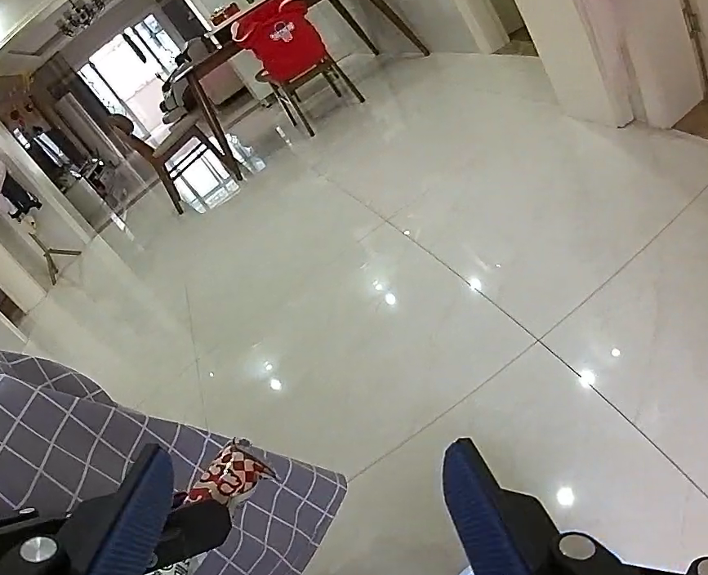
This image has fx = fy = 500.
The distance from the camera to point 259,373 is 4 feet.
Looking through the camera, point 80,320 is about 9 feet away.
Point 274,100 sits 13 feet from the camera.
